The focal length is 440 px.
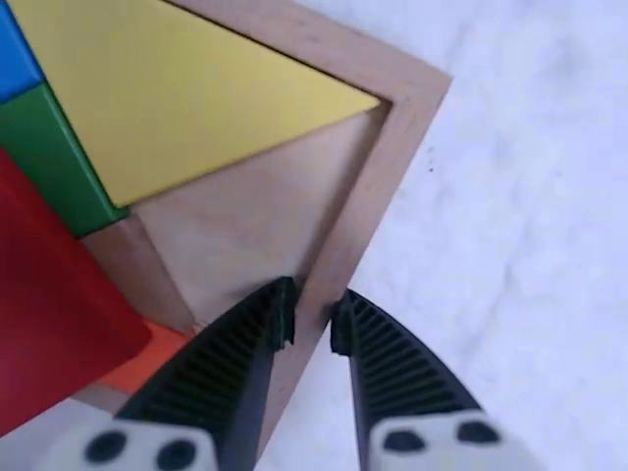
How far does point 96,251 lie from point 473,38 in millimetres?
124

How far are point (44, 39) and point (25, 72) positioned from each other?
0.010 meters

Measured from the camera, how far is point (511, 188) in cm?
12.3

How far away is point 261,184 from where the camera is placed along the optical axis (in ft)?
0.432

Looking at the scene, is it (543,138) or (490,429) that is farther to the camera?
(543,138)

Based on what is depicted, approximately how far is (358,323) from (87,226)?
8.6 centimetres

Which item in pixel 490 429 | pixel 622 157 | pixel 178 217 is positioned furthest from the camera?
pixel 178 217

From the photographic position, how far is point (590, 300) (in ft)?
0.418

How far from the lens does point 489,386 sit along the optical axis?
13.9 centimetres

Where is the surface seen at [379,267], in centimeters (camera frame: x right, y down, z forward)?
(2.1, 1.1, 13.4)

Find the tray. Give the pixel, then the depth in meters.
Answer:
(402, 147), 0.118 meters

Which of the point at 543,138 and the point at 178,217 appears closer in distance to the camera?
the point at 543,138

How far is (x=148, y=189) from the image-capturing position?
131 mm

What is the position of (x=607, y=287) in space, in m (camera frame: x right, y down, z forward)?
(0.084, 0.016, 0.125)

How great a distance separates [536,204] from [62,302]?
13.7 cm

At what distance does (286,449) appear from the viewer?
155 millimetres

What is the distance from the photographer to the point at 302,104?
11.4cm

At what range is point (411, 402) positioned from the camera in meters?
0.086
